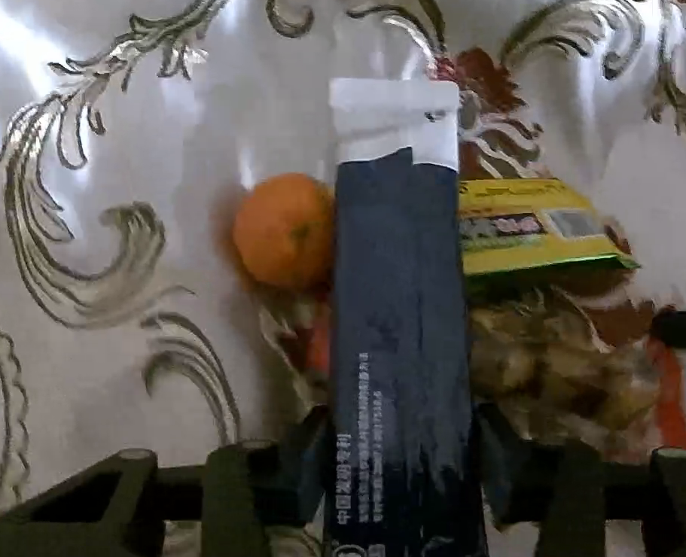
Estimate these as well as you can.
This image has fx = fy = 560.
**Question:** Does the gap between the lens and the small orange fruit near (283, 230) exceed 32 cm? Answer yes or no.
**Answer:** No.

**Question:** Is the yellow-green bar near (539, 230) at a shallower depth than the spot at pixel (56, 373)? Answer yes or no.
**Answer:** No.

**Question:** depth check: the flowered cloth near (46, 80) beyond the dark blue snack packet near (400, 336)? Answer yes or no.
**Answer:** Yes.

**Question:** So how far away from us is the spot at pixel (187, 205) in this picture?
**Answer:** 18.4 cm.

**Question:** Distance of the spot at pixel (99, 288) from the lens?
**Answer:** 16.6 cm.

